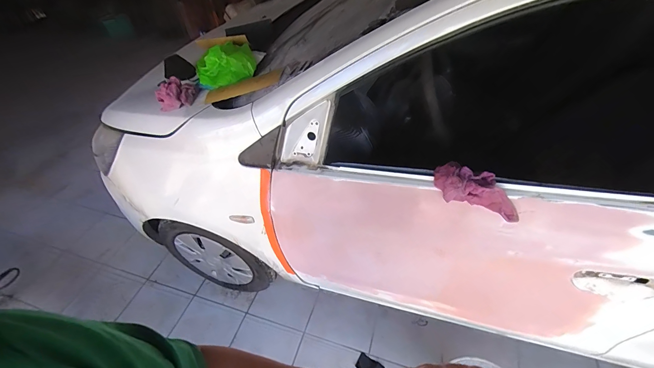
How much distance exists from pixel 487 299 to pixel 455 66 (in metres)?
1.318

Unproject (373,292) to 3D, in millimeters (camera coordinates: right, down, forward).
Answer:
(171, 397, 1141)

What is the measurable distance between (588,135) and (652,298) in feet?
1.673

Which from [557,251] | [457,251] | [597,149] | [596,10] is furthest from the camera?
[596,10]

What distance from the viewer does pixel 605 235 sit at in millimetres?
672

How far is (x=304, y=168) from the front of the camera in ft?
2.879

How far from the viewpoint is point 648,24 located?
1.057 meters

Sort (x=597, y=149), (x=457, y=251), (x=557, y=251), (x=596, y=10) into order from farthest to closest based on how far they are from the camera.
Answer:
(x=596, y=10)
(x=597, y=149)
(x=457, y=251)
(x=557, y=251)

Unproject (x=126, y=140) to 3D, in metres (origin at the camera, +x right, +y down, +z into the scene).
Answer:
(-0.737, -0.161, 1.155)

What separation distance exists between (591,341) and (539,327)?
13.8 cm

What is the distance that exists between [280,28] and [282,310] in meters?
1.317

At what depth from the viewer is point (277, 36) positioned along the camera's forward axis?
129.0cm

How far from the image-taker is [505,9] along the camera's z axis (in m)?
0.569

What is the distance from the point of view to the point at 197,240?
1392 millimetres

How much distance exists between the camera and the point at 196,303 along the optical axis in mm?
1658

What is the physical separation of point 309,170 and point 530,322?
0.831 metres

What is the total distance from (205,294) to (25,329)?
162.6 centimetres

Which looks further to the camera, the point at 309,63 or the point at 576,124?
the point at 576,124

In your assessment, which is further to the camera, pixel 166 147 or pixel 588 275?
pixel 166 147

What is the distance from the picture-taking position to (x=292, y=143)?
85.9cm

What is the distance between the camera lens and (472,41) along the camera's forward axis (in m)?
1.636

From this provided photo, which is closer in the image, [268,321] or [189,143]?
[189,143]

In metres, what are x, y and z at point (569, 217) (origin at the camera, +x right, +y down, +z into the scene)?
(0.528, 0.074, 0.683)
